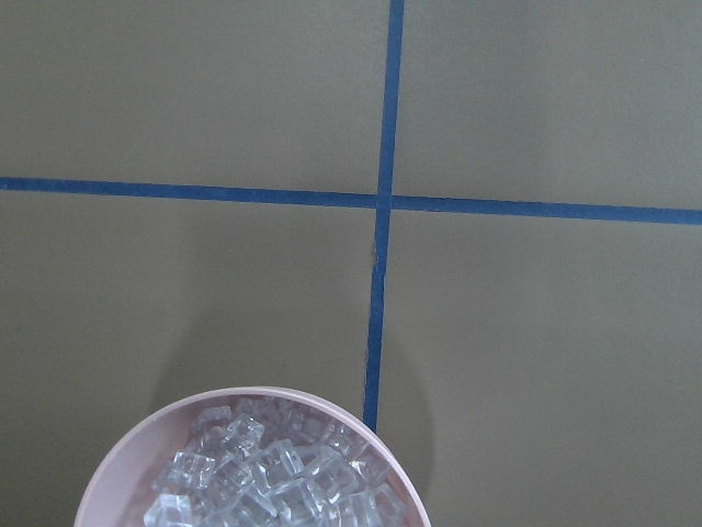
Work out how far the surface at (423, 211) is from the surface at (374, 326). About 9.0 centimetres, straight-line.
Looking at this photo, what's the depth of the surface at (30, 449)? I'd estimate 38.2 centimetres.
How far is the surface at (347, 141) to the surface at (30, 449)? Looks like 33.3 centimetres.
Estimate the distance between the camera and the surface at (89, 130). 38.4 centimetres from the camera.
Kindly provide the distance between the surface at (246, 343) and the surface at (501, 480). That's roughly 20.5 centimetres.
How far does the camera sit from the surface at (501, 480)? 35.4 centimetres or so.
